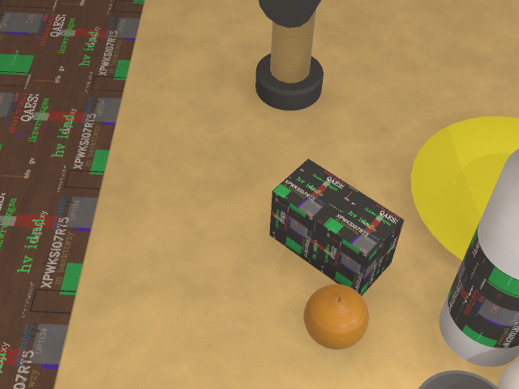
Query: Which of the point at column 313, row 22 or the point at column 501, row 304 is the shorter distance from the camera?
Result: The point at column 501, row 304 is closer.
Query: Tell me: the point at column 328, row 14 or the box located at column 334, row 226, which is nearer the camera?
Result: The box located at column 334, row 226 sits closer.
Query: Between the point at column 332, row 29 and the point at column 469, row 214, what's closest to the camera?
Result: Should be the point at column 469, row 214.
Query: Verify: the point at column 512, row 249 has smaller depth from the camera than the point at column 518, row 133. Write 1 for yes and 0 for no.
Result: 1
